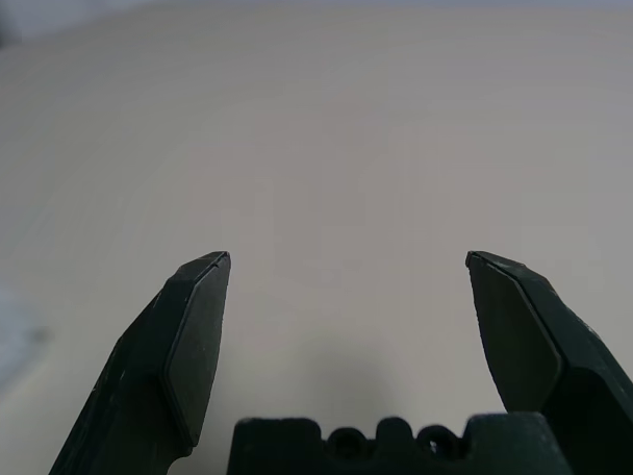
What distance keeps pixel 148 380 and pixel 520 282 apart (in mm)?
84

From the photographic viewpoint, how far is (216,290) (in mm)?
109

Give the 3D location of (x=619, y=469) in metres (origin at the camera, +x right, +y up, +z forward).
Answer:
(0.050, -0.038, 0.066)

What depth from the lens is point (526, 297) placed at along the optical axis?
0.093 m

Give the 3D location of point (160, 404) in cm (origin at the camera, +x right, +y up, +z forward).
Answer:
(-3.0, -3.2, 7.7)

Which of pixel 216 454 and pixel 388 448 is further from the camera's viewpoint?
pixel 216 454

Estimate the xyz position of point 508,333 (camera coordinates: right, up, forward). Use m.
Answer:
(0.047, -0.023, 0.099)

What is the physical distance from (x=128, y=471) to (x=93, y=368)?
0.169 meters

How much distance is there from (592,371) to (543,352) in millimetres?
10

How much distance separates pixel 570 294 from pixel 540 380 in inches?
7.01

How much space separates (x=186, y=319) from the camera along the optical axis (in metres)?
0.086

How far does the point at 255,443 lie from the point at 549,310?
0.221ft

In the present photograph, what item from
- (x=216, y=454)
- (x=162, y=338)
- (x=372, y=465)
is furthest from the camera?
(x=216, y=454)

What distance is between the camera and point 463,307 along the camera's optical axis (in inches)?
8.89

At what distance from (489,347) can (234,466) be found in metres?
0.078

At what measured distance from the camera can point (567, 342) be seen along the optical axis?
7.9 centimetres

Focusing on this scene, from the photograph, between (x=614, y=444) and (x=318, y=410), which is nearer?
(x=614, y=444)

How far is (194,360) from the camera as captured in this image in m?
0.088

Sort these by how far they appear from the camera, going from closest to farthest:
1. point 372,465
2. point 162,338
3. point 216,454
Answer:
1. point 372,465
2. point 162,338
3. point 216,454

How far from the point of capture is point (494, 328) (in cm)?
10.7

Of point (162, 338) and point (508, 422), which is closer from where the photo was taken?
point (508, 422)

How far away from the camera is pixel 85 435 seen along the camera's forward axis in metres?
0.062

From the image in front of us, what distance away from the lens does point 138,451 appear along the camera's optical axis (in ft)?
0.230
